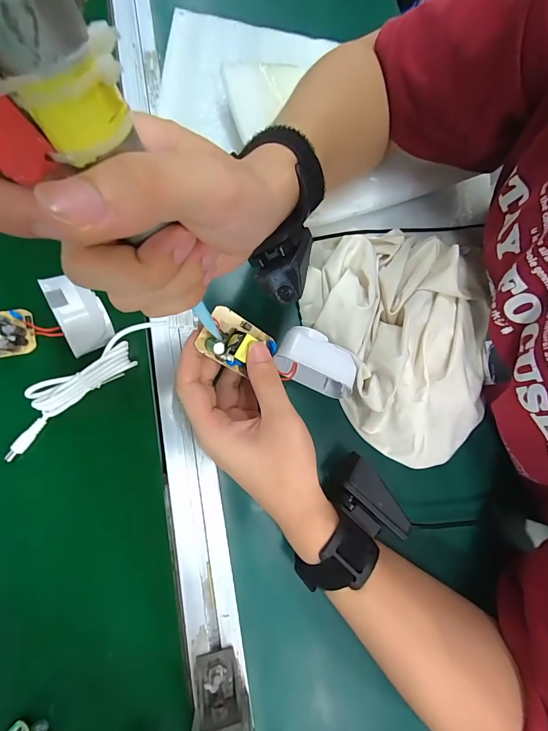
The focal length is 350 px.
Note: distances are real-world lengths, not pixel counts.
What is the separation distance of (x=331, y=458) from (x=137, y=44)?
47.6 cm

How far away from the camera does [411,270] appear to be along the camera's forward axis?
32.2 centimetres

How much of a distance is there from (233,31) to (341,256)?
29.6cm

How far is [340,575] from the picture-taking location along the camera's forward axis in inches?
8.95

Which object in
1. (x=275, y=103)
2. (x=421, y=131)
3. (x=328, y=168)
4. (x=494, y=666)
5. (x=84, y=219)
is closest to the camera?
(x=84, y=219)

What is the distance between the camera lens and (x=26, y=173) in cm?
10.6

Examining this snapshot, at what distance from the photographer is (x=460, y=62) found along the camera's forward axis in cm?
23.4

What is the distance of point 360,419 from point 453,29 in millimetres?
286

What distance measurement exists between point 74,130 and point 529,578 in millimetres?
354

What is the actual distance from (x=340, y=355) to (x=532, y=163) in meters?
0.181

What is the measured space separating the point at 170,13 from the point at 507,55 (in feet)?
1.170

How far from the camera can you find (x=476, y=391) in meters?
0.292

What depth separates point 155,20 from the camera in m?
0.375

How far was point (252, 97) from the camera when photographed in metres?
0.338

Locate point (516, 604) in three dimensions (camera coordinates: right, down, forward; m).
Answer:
(0.168, 0.166, 0.240)

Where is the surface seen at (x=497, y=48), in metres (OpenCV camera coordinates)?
(0.141, -0.199, 0.218)

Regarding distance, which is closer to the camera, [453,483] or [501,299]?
[501,299]

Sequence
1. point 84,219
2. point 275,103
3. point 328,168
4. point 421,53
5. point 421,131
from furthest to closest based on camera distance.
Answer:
point 275,103
point 328,168
point 421,131
point 421,53
point 84,219

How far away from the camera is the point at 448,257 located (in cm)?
29.9

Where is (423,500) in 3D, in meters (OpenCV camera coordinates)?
(0.134, 0.121, 0.311)

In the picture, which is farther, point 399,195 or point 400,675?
point 399,195

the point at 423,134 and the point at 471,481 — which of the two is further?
the point at 471,481

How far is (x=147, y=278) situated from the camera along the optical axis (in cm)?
13.7
